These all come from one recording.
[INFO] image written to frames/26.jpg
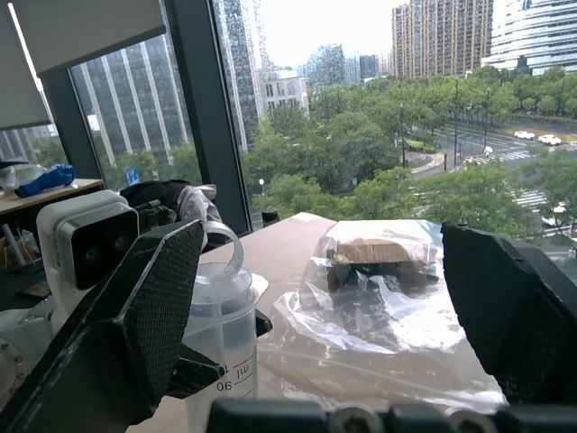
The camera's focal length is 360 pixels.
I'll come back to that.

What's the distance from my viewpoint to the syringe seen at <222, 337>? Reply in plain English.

Measured from the camera, the syringe seen at <222, 337> is 9.3 inches away.

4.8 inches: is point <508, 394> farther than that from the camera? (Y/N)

N.

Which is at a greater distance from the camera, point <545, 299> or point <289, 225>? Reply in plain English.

Between point <545, 299> and point <289, 225>, the one lying at greater depth is point <289, 225>.

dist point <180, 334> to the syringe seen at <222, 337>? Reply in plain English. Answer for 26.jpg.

Measured point to point, point <180, 334> and the syringe seen at <222, 337> are 6.4 inches apart.

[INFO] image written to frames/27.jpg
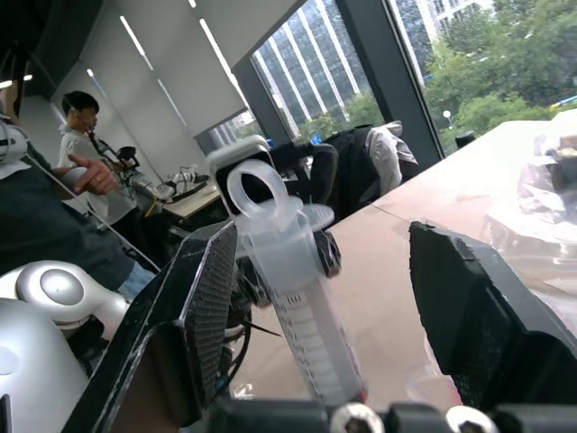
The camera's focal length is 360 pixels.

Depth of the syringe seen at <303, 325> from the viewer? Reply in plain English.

The distance between the lens and the syringe seen at <303, 325> is 8.9 inches.

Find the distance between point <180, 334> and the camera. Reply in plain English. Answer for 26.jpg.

From the lens, point <180, 334> is about 3.2 inches away.

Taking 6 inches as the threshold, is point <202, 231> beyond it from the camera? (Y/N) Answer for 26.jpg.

N.

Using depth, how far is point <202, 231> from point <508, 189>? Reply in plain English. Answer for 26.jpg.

The distance separating point <202, 231> and point <508, 189> is roughly 49.9 inches.

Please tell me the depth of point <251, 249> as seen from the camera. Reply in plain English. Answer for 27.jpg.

From the lens, point <251, 249> is about 8.6 inches away.

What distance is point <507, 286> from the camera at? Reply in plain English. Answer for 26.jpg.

In camera coordinates, point <507, 286> has a depth of 2.8 inches.

